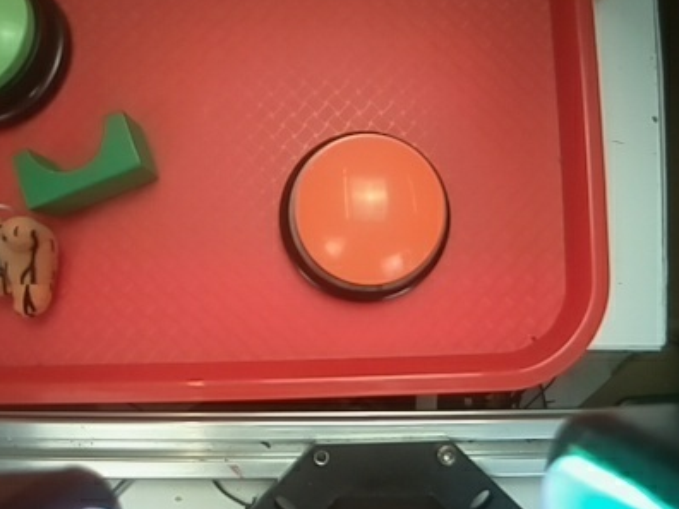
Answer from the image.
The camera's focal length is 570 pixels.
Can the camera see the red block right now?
No.
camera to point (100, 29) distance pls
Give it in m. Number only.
0.302
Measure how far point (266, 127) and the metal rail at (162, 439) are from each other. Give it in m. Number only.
0.166
